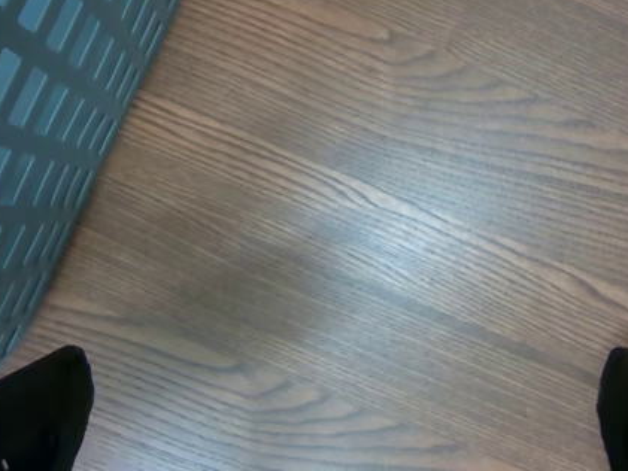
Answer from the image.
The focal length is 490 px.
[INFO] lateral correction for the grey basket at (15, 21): Left.
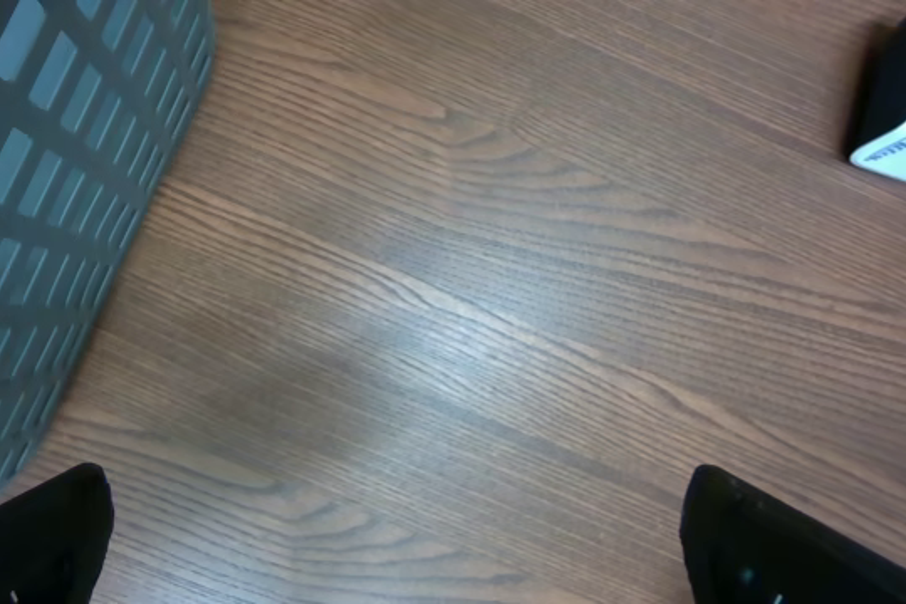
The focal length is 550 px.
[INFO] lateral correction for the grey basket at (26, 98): Left.
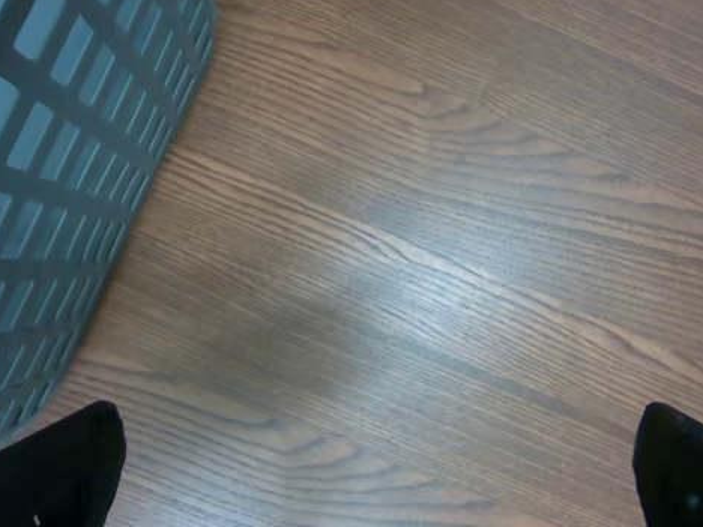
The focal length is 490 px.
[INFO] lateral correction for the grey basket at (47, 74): Left.
